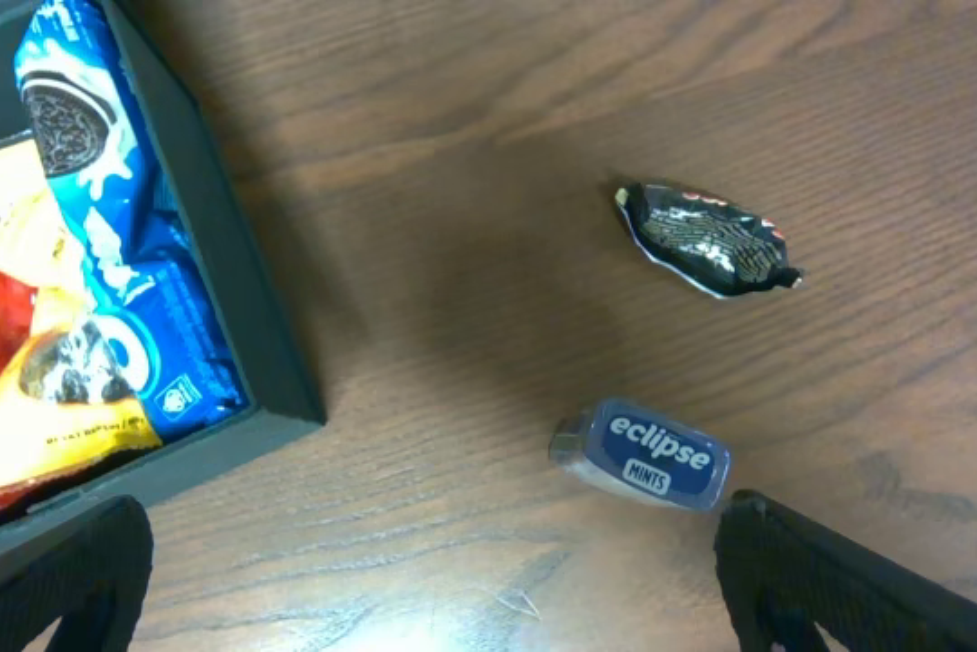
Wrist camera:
Input: Rotate the picture 90 degrees anticlockwise: which edge, top or bottom, is the yellow crinkled foil snack packet seen at (62, 415) now closer to?
Output: bottom
Input: Would nudging the camera leftward bring the yellow crinkled foil snack packet seen at (62, 415) closer to the middle of the view?
Output: yes
